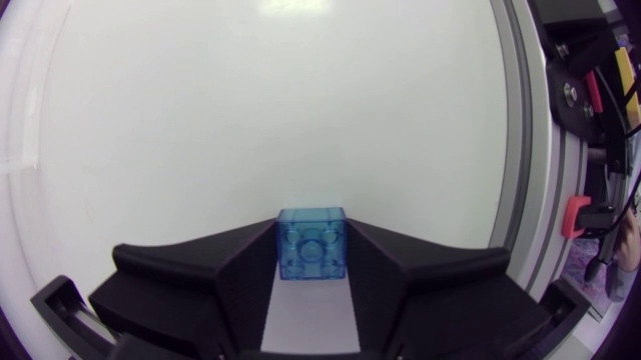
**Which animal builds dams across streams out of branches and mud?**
The beaver

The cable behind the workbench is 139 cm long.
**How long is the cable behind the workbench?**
139 cm

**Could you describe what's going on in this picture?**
A black two-fingered gripper is holding a see-through blue toy brick over a white surface. Along the right side there's a grey metal frame with some black and red parts, and a bit of the room beyond it.

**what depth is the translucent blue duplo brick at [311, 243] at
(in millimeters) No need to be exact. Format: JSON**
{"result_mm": 97}

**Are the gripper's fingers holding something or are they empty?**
They are holding something between their tips.

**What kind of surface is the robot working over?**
It's working over a smooth, plain white surface with a grey edge along the right.

